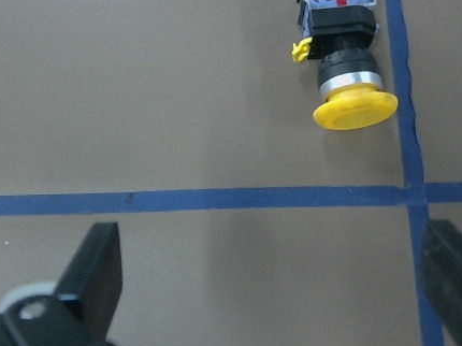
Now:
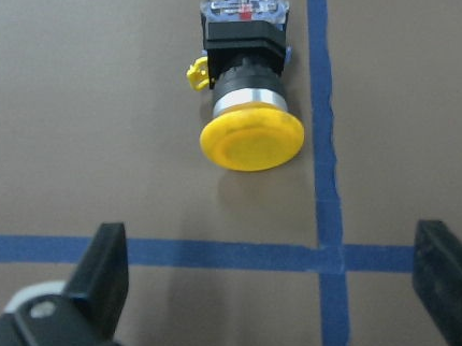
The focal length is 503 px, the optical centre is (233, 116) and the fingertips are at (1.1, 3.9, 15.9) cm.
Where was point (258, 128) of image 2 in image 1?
[366, 106]
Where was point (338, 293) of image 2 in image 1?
[423, 220]
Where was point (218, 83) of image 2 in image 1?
[324, 64]
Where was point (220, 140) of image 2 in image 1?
[333, 115]
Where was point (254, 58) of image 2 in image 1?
[351, 40]
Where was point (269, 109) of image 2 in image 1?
[370, 88]
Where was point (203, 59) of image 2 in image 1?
[307, 41]
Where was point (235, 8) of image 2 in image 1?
out of view
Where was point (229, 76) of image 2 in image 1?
[334, 60]
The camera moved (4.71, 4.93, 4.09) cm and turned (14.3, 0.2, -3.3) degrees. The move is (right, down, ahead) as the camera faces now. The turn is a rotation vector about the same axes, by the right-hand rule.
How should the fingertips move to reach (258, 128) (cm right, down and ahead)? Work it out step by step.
Match in image 1: (366, 106)
Lens distortion: small
With the camera's turn undone = (366, 106) rotated by (-14.3, -0.2, 3.3) degrees = (365, 241)
Shift in y = 241 - 128 = 113 px
Pixels from centre = 241 - 116 = 125 px
Depth = (focal length × move down - pixels from centre × move ahead) / shift = (503 × 4.93 - 125 × 4.09) / 113 = (2479.79 - 511.25) / 113 = 1968.54 / 113 = 17.4 cm
Right of the camera = (x - centre x) × depth / focal length = (258 - 233) × 17.4 / 503 = 0.9 cm
Down from the camera = (y - centre y) × depth / focal length = (128 - 116) × 17.4 / 503 = 0.4 cm
From the fingertips = (right, down, depth) - fingertips = (0.9, 0.4, 17.4) - (1.1, 3.9, 15.9) = (-0.2, -3.5, 1.5) cm
If I closed now, would that point be between the fingertips? no
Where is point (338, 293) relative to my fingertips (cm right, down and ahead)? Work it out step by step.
Match in image 1: (423, 220)
Lens distortion: small
With the camera's turn undone = (423, 220) rotated by (-14.3, -0.2, 3.3) degrees = (428, 373)
Shift in x = 428 - 338 = 90 px
Pixels from centre = 428 - 233 = 195 px
Depth = (focal length × move right - pixels from centre × move ahead) / shift = (503 × 4.71 - 195 × 4.09) / 90 = (2369.13 - 797.55) / 90 = 1571.58 / 90 = 17.5 cm
Right of the camera = (x - centre x) × depth / focal length = (338 - 233) × 17.5 / 503 = 3.7 cm
Down from the camera = (y - centre y) × depth / focal length = (293 - 116) × 17.5 / 503 = 6.2 cm
From the fingertips = (right, down, depth) - fingertips = (3.7, 6.2, 17.5) - (1.1, 3.9, 15.9) = (2.6, 2.3, 1.6) cm
If I closed now, would that point be between the fingertips? no
